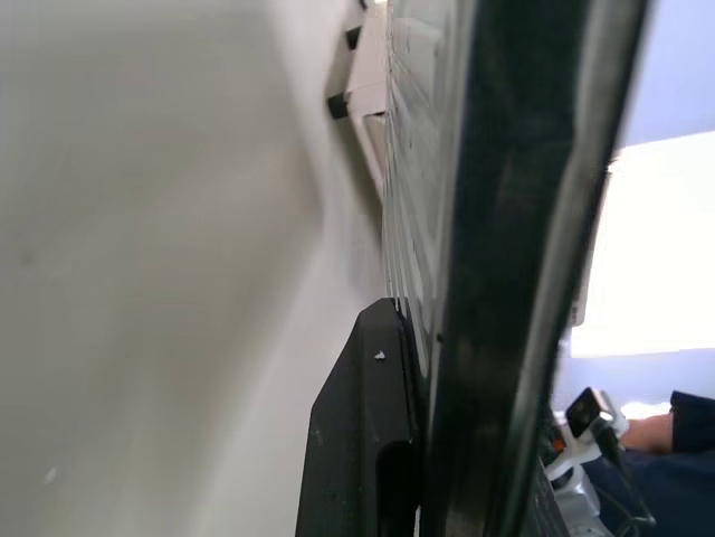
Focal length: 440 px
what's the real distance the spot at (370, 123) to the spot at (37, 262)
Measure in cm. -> about 25.9 cm
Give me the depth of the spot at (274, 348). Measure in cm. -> about 20.5 cm
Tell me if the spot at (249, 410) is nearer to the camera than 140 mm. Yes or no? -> no
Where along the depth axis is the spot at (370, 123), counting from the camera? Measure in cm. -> about 32.4 cm
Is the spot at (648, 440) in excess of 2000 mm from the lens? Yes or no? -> no
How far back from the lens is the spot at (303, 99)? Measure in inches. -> about 11.1 in
